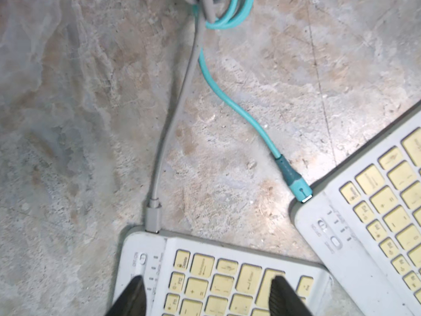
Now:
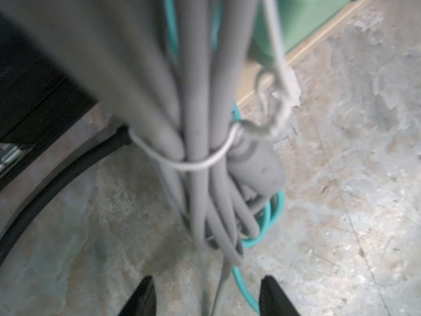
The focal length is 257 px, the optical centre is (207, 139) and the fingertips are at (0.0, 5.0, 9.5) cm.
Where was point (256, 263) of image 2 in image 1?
[220, 63]
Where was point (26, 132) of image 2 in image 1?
out of view
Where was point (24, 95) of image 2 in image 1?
out of view
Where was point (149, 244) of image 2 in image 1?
[121, 33]
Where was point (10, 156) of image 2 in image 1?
out of view
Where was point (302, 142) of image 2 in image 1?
out of view
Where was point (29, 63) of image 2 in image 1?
out of view
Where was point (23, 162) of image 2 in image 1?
out of view
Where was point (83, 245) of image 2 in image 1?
[56, 28]
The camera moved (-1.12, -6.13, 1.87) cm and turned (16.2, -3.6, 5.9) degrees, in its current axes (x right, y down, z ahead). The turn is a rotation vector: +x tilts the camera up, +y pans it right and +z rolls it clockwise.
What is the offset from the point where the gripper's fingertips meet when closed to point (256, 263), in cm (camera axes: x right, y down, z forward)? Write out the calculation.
In image 1: (220, 63)
Lens distortion: small, but non-square pixels can throw off triangulation
Estimated depth ≈ 13.8 cm
Right of the camera ≈ 2.7 cm
Down from the camera ≈ 6.2 cm
From the fingertips = (right, down, depth) − fingertips = (2.7, 6.2, 13.8) − (0.0, 5.0, 9.5) = (2.7, 1.2, 4.3) cm
Is that point where the fingertips would close? no
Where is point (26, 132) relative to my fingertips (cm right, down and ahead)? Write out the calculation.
In image 1: out of view, so can't triangulate
Estimated depth ≈ 10.6 cm
Right of the camera = (x − centre x) × depth ÷ focal length = (26 − 207) × 10.6 ÷ 257 = -7.5 cm
Down from the camera = (y − centre y) × depth ÷ focal length = (132 − 139) × 10.6 ÷ 257 = -0.3 cm
From the fingertips = (right, down, depth) − fingertips = (-7.5, -0.3, 10.6) − (0.0, 5.0, 9.5) = (-7.5, -5.3, 1.1) cm
Is that point where the fingertips would close? no
